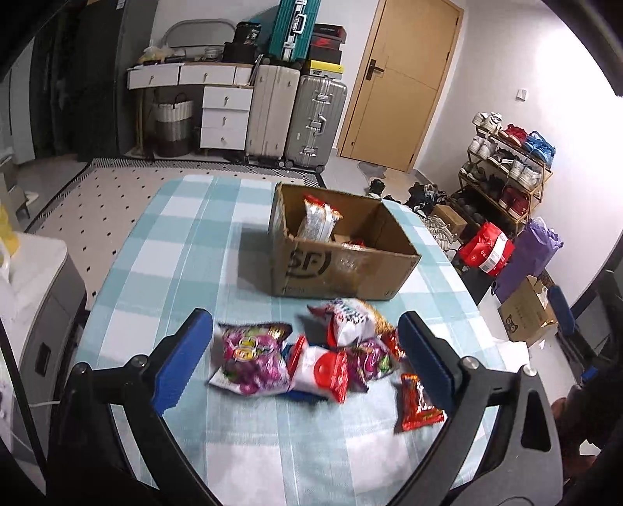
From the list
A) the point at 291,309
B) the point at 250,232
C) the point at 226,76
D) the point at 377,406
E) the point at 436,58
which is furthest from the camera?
the point at 436,58

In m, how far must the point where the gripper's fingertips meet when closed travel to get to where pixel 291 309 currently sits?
0.212

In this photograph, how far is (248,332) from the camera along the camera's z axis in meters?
0.247

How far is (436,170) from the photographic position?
222.2cm

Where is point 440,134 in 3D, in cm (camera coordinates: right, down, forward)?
(147.8, -119.0, 210.2)

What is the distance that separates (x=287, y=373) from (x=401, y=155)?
106.70 inches

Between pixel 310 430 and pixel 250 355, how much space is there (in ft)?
0.370

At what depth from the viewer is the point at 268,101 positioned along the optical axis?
4.745ft

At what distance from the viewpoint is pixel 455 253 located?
1021mm

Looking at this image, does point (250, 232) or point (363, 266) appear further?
point (250, 232)

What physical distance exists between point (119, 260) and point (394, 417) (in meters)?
0.470

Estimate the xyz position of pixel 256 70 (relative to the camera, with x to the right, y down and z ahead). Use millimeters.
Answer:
(-335, -1198, 1308)

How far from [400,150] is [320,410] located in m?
2.690

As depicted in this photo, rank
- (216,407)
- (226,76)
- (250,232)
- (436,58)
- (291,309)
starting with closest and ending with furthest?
(216,407) → (291,309) → (250,232) → (226,76) → (436,58)

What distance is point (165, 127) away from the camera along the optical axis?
1.420m

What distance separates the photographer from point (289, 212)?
424 millimetres

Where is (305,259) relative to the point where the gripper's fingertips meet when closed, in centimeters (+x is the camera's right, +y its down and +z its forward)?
(0.1, -1.6, 16.6)

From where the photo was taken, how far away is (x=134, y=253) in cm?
33.1

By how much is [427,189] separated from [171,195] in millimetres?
2042

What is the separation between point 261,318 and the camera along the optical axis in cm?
31.1

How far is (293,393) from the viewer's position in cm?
22.5

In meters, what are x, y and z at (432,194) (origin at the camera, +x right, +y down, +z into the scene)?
(1.126, -0.441, 1.867)

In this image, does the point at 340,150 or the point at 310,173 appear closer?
the point at 310,173

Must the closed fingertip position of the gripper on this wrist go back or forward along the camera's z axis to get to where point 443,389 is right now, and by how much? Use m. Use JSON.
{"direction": "back", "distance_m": 0.069}

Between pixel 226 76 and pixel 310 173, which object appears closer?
pixel 226 76

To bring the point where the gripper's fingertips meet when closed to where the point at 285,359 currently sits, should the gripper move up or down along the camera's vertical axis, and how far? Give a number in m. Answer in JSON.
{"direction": "down", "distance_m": 0.093}

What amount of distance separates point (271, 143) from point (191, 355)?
1783 mm
